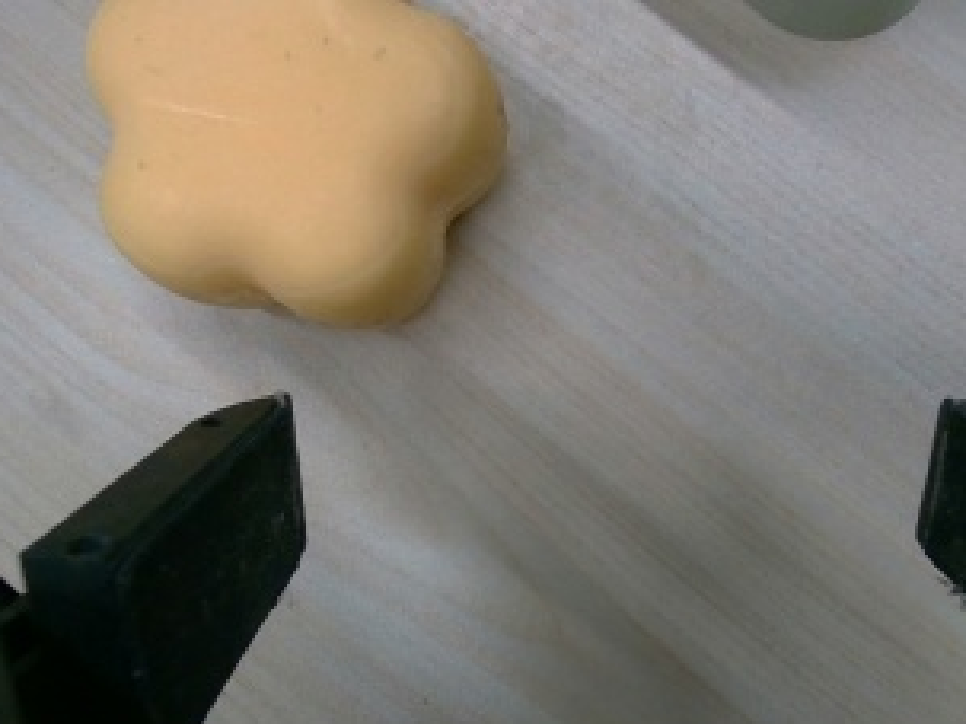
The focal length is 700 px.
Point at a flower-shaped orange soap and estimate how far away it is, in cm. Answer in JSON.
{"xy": [294, 154], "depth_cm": 10.0}
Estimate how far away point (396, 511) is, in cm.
13.5
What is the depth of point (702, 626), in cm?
13.1
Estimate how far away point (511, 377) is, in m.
0.134
